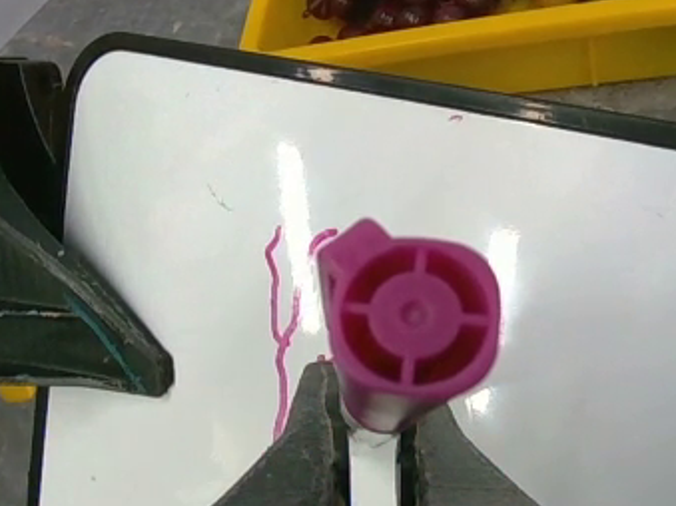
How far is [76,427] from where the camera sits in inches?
10.86

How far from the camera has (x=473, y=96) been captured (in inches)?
7.48

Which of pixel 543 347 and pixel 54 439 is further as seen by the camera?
pixel 54 439

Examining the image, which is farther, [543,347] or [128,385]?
[128,385]

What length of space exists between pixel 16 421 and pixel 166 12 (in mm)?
314

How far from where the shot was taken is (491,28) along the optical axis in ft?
1.235

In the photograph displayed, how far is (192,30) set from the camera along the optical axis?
0.569 meters

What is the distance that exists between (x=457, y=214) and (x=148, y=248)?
107mm

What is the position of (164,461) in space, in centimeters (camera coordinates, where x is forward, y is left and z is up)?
(25.4, 5.6, -6.8)

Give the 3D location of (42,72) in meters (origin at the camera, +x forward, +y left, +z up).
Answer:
(0.286, 0.104, 0.064)

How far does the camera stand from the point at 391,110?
0.202 metres

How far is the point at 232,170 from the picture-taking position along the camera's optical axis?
0.233m

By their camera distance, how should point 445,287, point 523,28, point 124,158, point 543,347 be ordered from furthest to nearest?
1. point 523,28
2. point 124,158
3. point 543,347
4. point 445,287

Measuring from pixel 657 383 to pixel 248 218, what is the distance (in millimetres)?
122

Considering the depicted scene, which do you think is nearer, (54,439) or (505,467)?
(505,467)

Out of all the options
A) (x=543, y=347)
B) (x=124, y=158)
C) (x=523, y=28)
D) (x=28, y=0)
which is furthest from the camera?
(x=28, y=0)

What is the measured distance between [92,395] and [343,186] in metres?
0.124

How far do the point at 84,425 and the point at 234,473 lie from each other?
0.220 ft

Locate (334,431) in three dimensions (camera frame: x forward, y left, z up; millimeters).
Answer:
(113, 0, -26)

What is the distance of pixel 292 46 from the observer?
0.463 meters

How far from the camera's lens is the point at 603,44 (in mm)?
379

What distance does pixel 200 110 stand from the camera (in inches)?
9.39

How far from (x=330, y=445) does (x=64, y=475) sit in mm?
206
